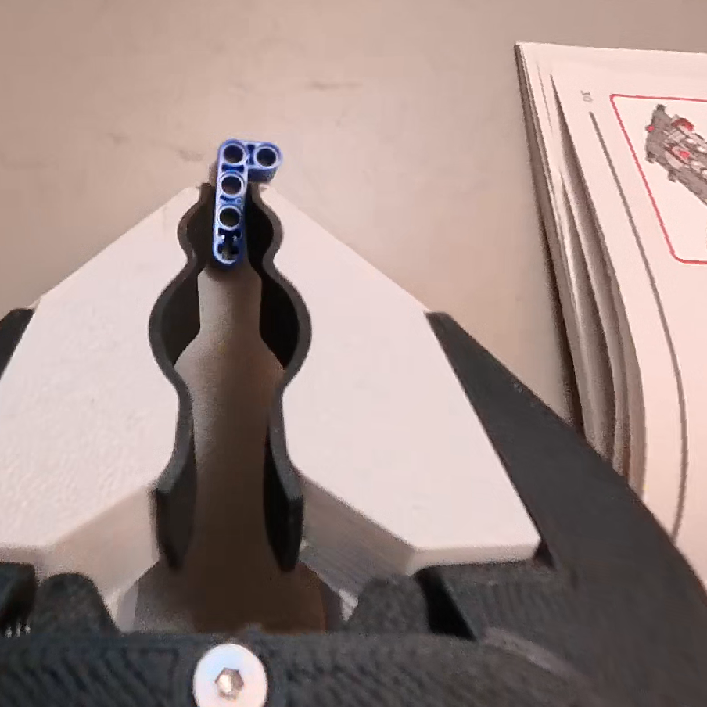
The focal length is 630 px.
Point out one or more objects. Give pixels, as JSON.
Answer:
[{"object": "blue L-shaped beam", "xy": [236, 201]}]

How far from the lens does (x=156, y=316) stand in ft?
0.295

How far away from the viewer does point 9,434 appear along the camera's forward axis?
7.1 centimetres

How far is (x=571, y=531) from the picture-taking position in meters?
0.075

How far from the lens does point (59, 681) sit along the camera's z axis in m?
0.051

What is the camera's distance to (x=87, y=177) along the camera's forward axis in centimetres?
13.9

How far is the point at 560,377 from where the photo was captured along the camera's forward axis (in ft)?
0.554

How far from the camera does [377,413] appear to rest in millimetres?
83
